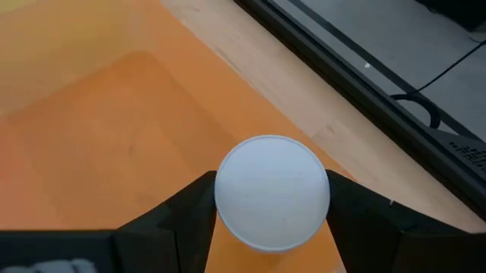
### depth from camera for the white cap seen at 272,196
0.094 metres

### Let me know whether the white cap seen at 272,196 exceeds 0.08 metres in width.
no

